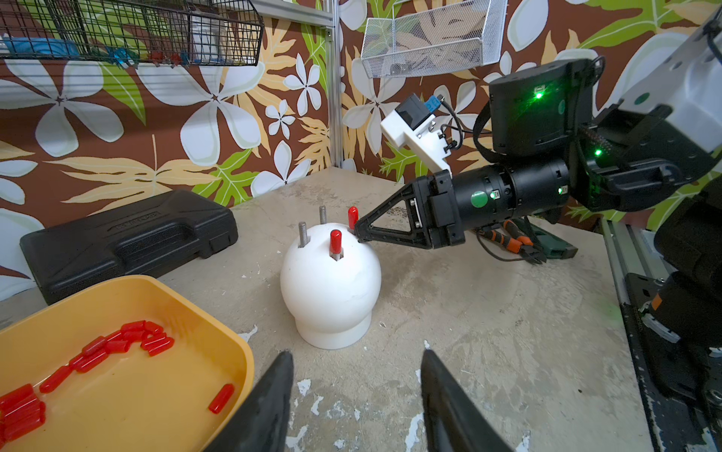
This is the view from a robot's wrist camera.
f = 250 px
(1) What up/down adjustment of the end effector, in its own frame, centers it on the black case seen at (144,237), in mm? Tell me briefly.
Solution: Go 101mm down.
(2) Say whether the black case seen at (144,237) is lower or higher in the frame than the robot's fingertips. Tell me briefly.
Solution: The black case seen at (144,237) is higher in the frame.
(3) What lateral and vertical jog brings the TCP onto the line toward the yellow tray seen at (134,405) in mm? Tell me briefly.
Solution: Approximately 211mm to the left and 163mm down.
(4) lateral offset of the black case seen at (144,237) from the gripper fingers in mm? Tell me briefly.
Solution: Close to 319mm to the left.
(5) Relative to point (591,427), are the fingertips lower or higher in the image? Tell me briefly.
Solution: In the image, the fingertips appear higher than point (591,427).
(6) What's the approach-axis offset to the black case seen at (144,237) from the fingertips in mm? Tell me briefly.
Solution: 263mm ahead.
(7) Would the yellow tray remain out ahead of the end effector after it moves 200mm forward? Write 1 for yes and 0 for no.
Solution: 0
